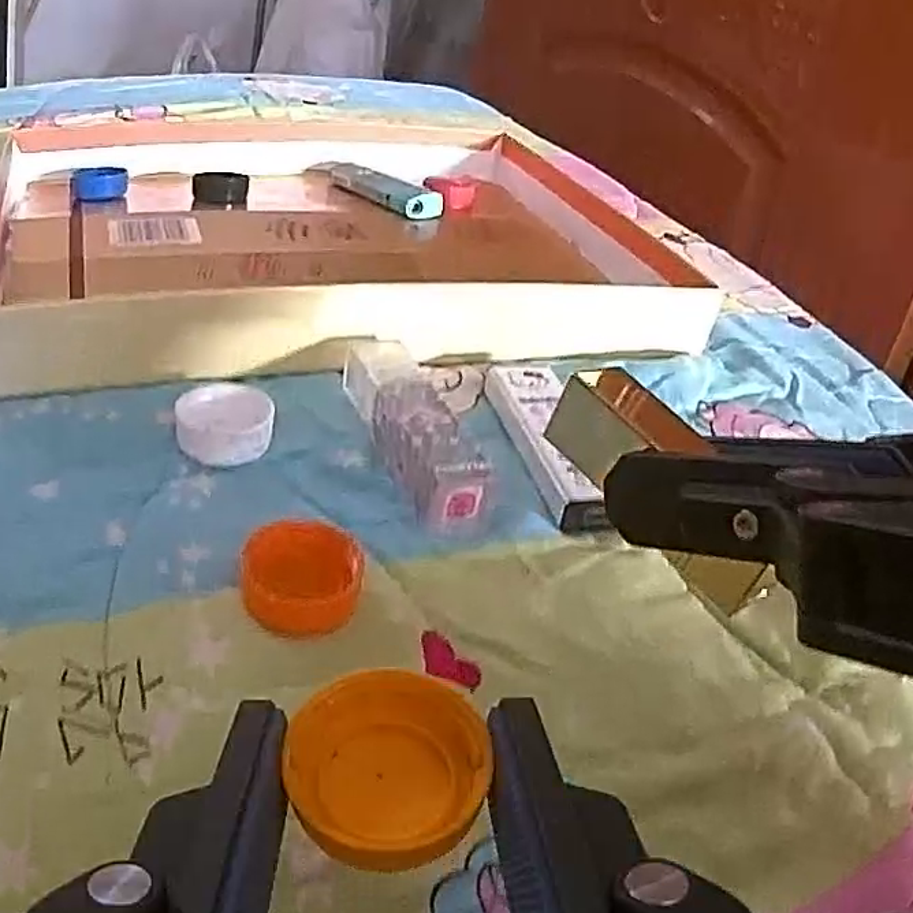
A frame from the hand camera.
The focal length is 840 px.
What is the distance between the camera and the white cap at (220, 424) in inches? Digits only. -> 9.7
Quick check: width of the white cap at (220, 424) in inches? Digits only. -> 1.2
